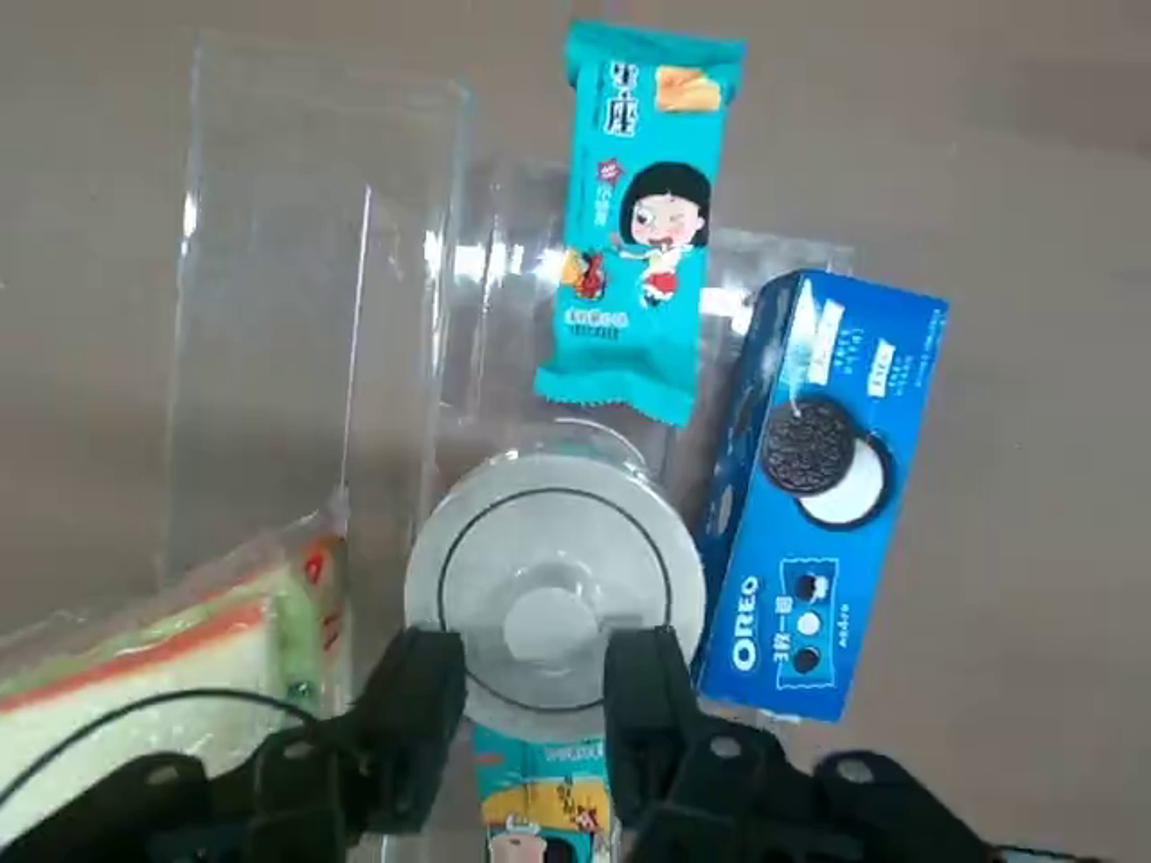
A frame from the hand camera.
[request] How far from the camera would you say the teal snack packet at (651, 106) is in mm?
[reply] 217 mm.
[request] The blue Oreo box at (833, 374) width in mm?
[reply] Around 78 mm across.
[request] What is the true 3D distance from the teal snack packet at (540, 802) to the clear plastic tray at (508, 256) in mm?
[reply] Straight line: 239 mm.
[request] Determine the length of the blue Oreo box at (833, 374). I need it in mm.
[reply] It's about 173 mm long.
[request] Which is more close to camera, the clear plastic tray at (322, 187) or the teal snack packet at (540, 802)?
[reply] The teal snack packet is nearer.
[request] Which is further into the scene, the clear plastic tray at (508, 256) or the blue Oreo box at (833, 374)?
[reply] The clear plastic tray is further away.
